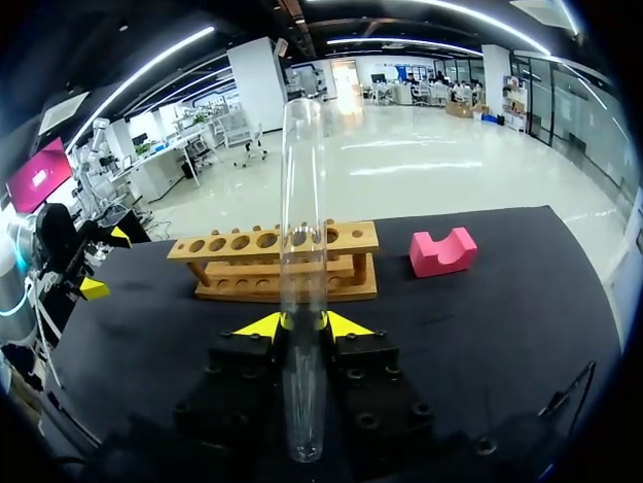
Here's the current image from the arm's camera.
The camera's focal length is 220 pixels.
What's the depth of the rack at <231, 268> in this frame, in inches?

Close to 11.2 in.

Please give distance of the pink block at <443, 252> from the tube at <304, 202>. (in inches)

I'd say 8.6 in.

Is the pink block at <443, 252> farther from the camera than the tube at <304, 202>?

yes

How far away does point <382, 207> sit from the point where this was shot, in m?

About 1.783 m.

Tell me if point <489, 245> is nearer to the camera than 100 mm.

no

